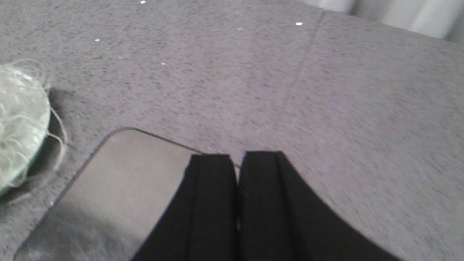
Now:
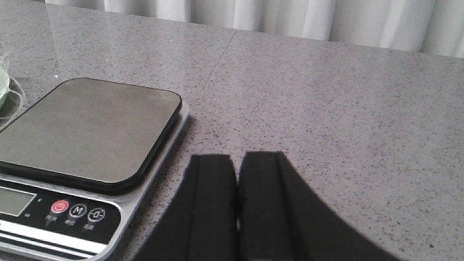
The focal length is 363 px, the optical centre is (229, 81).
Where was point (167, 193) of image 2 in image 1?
out of view
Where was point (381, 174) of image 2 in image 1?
out of view
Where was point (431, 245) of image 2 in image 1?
out of view
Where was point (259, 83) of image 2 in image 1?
[349, 124]
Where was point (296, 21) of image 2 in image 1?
[408, 7]
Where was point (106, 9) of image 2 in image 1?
out of view
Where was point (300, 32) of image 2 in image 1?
[409, 23]
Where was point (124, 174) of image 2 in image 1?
out of view
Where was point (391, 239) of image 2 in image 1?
out of view
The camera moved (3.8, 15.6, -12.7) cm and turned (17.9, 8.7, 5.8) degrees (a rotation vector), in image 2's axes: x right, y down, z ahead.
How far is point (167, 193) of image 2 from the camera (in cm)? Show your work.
Match in image 1: out of view, so can't triangulate
Estimated depth ≈ 31.9 cm
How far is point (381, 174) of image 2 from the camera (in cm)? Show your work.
Match in image 1: out of view, so can't triangulate
Estimated depth ≈ 35.7 cm
